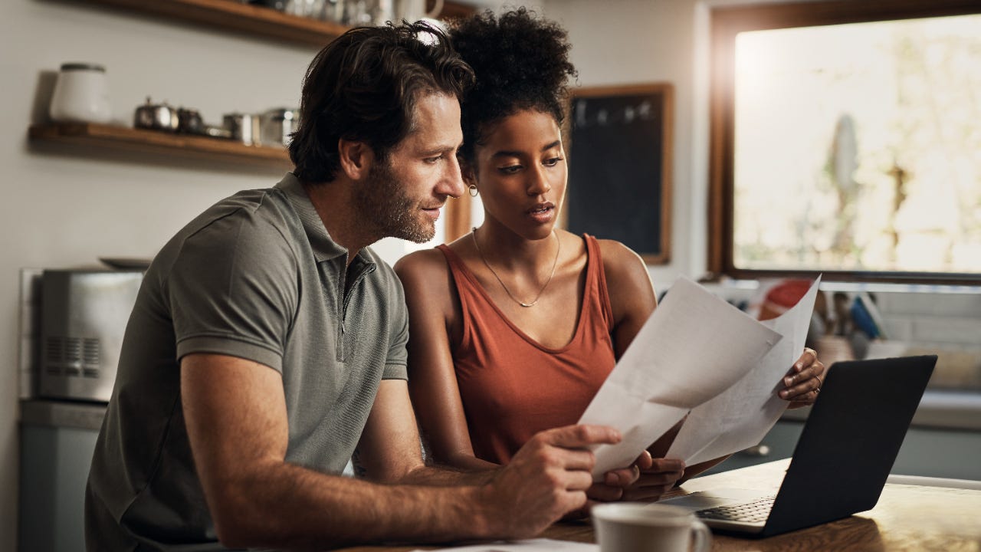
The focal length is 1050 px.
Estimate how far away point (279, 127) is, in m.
3.37
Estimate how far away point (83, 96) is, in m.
2.86
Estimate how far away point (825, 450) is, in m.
1.20
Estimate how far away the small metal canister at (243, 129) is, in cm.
327.7
